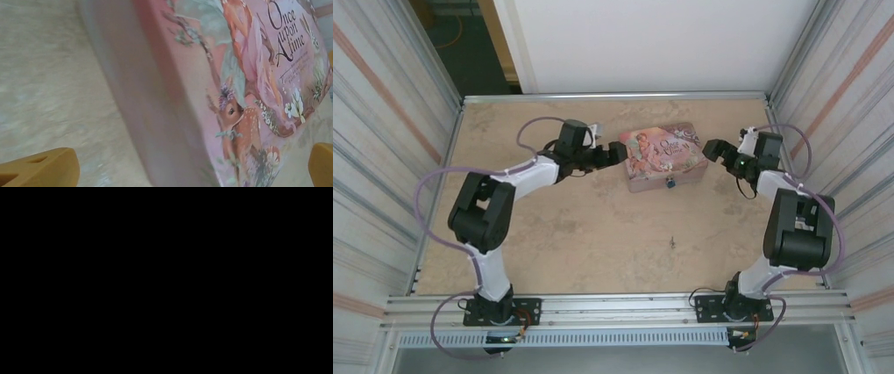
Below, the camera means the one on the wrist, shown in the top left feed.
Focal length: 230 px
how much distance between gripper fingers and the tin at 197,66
Roughly 5.2 cm.
